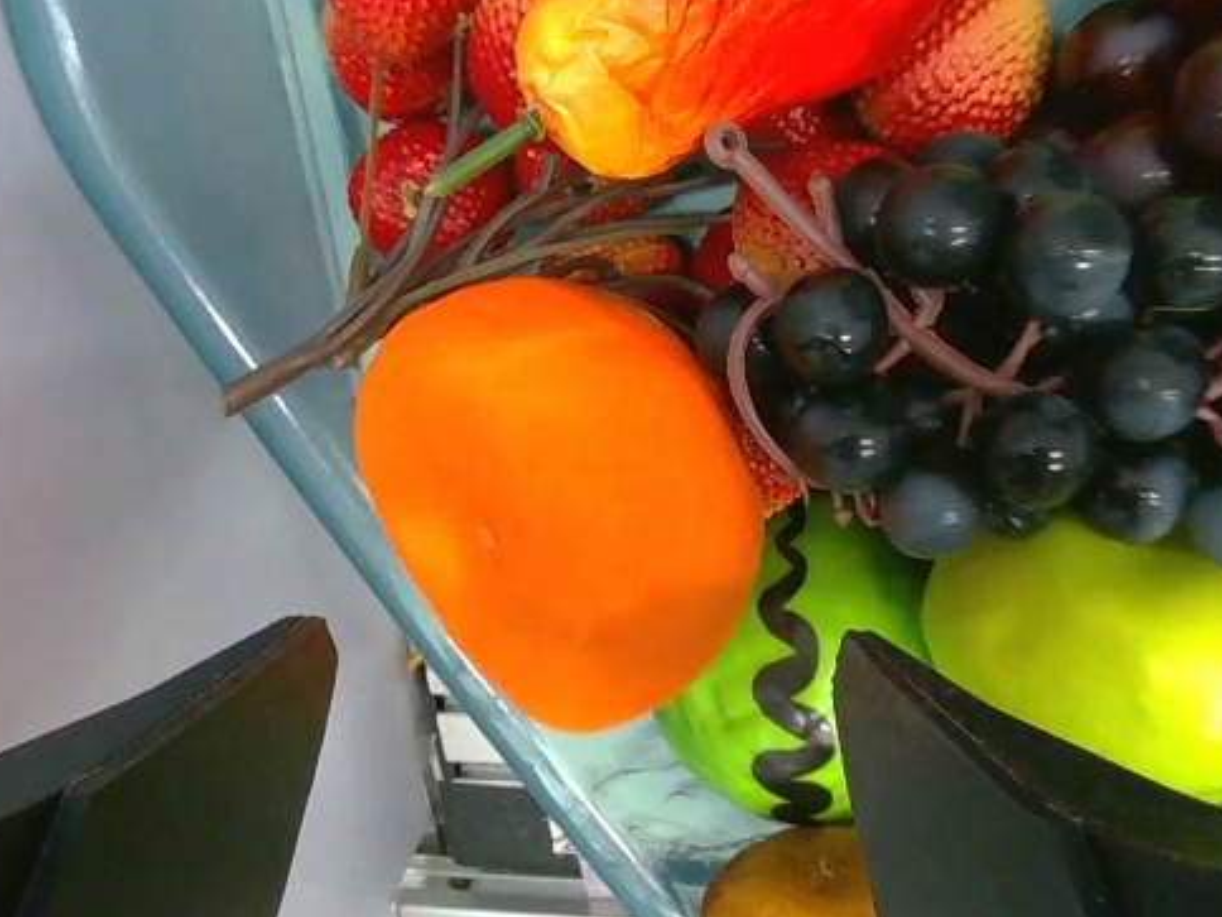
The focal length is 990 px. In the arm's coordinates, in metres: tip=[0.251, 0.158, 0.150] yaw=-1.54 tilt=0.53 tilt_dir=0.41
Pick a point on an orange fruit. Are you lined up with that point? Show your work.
Orange fruit: at (549, 461)
Going straight down, the gripper lands at: (587, 628)
Error right in the image ≈ -0.006 m
Error up in the image ≈ 0.026 m
Image right, in the arm's axes = (cos(yaw), sin(yaw)) = (cos(-1.54), sin(-1.54)) = (0.031, -1.000)
Image up, in the arm's axes = (-sin(yaw), cos(yaw)) = (1.000, 0.031)
Move = error right · image right + error up · image up = -0.006 · (0.031, -1.000) + 0.026 · (1.000, 0.031) = (0.026, 0.007) m
New position = tip + move = (0.251, 0.158) + (0.026, 0.007) = (0.277, 0.165) m
Distance to move = √(0.026² + 0.007²) = 0.027 m
Lined up (within 0.02 m)? 0.027 ≥ 0.02, so no
